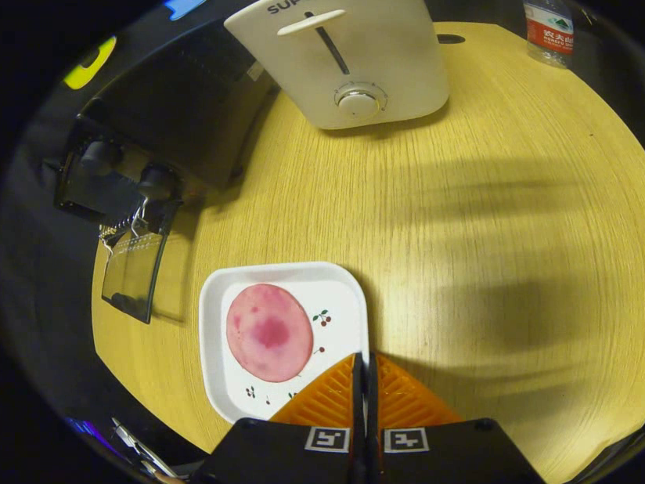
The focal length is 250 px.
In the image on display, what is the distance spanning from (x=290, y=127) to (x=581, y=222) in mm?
294

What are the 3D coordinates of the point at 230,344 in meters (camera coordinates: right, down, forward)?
(-0.082, 0.096, 0.186)

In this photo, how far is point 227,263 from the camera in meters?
0.225

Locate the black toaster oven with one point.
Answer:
[178, 117]

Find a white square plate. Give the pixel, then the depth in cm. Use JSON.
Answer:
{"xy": [343, 290], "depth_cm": 16.2}

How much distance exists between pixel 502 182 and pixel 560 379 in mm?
161

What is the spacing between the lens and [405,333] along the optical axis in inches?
5.35

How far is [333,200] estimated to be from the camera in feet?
0.633

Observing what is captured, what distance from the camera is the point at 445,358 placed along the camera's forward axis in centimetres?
11.8

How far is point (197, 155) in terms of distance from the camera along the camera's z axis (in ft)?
0.655

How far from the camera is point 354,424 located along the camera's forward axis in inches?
2.71

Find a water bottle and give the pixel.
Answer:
(547,24)

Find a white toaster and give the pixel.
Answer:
(343, 43)

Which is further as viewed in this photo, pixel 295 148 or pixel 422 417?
pixel 295 148

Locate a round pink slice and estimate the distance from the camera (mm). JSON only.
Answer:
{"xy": [268, 332], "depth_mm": 171}

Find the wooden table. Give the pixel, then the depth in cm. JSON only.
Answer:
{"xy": [506, 242], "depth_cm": 12.6}

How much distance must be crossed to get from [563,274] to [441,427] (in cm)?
12.8

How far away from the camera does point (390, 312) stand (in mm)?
145

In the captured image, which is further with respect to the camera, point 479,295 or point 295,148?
point 295,148

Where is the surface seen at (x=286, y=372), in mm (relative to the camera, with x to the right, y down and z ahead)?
(-31, 105, 157)

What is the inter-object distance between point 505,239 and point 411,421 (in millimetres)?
131

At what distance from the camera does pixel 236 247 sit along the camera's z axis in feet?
0.743

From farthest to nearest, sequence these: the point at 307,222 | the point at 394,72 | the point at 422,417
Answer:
the point at 307,222
the point at 394,72
the point at 422,417
